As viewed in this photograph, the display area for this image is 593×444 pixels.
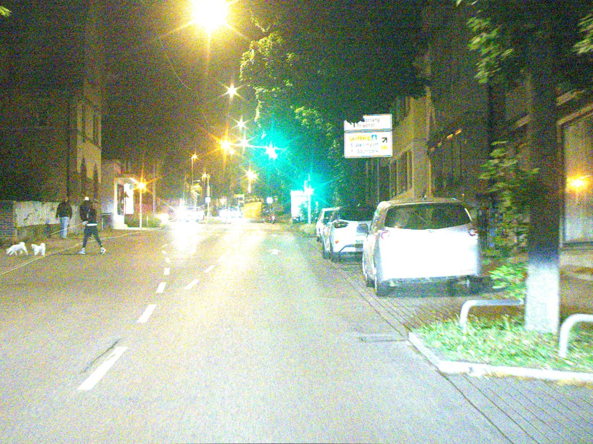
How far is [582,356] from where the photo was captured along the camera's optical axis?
37.0 feet

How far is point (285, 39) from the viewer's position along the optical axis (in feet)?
130

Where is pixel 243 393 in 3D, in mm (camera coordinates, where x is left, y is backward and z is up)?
(424, -10224, -1372)

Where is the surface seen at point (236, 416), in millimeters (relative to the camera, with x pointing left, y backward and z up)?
(426, -9041, -1380)

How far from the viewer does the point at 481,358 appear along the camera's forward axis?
37.7 feet

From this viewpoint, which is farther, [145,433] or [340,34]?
[340,34]

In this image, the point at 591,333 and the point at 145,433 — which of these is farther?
the point at 591,333

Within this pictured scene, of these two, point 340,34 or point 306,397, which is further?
point 340,34

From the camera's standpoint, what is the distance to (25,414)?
9.21m

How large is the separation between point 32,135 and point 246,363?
5179cm

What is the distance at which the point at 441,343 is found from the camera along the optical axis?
12.6 m

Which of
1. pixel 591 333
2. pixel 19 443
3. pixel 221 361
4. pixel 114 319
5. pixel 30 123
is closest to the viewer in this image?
pixel 19 443

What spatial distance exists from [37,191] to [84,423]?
141ft

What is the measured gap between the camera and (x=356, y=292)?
21.8 metres

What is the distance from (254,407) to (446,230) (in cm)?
1141

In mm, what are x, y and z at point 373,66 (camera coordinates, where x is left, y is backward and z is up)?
(-2315, -38297, 4653)

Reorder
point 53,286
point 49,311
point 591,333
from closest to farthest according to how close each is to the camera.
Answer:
1. point 591,333
2. point 49,311
3. point 53,286

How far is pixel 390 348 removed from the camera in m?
13.5

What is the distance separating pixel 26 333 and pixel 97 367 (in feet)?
10.3

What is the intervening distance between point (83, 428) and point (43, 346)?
4866 mm

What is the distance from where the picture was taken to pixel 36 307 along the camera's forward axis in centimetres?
1839

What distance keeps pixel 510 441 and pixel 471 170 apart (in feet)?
100

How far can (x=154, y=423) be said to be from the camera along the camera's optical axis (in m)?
8.81
